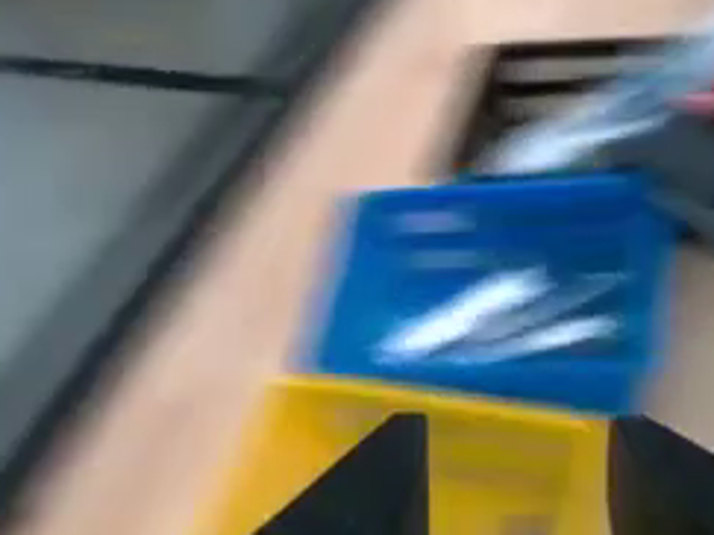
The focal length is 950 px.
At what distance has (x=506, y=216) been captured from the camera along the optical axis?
1.554 feet

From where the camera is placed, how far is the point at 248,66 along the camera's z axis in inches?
93.83

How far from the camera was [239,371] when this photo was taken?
1.678ft

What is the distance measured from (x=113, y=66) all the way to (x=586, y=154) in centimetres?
228.2

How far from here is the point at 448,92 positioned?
2.034 feet

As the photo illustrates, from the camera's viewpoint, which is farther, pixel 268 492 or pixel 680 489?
pixel 268 492

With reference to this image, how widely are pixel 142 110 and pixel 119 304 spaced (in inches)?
75.41

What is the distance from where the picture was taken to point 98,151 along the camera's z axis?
2.319m

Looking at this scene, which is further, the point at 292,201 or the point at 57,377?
the point at 292,201

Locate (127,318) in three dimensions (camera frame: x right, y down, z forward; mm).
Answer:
(-126, 29, 545)

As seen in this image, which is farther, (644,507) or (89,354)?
(89,354)

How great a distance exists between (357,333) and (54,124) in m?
2.174

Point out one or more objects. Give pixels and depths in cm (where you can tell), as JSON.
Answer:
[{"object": "yellow bin", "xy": [445, 524]}, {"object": "blue bin", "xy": [495, 292], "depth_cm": 47.4}]

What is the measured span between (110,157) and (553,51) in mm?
1888

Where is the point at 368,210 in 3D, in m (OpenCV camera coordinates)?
(0.007, -0.029, 0.485)

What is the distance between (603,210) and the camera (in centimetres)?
45.4

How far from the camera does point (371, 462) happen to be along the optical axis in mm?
91

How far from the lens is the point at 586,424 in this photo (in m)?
0.359
